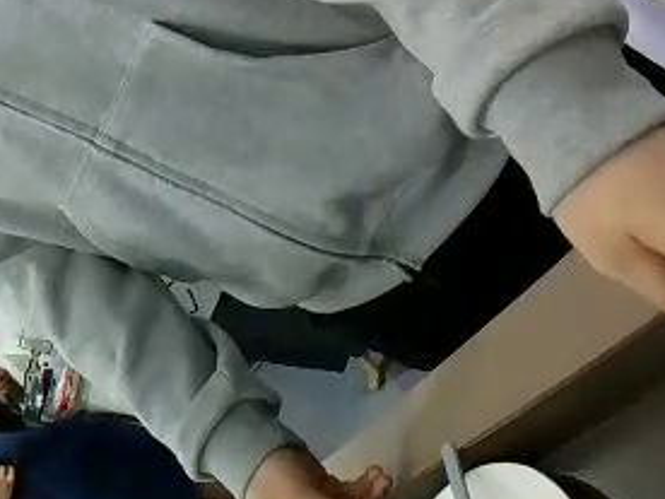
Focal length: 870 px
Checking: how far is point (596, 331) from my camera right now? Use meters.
0.501
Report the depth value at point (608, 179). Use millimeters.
358
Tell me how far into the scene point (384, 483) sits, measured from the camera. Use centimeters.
66.4
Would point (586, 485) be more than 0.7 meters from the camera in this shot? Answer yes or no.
no
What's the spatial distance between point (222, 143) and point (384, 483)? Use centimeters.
29.0
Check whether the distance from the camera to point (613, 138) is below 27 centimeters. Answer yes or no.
no
